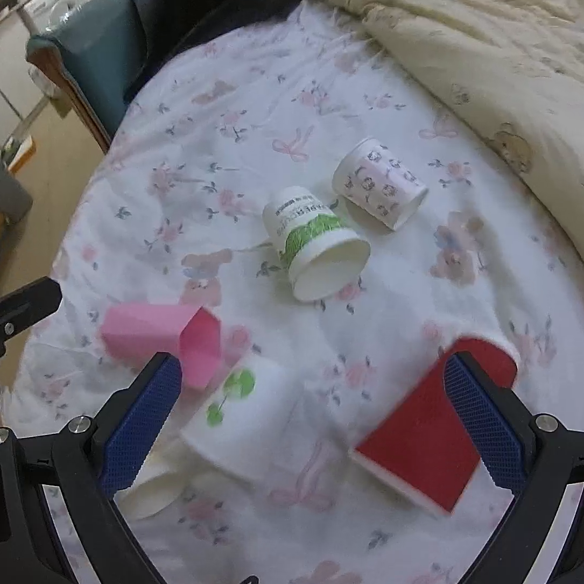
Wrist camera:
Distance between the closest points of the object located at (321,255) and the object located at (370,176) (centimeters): 3.0 cm
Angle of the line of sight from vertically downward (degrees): 22 deg
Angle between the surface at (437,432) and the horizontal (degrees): 24 deg
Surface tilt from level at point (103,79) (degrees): 90 deg
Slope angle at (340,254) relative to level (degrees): 85 deg
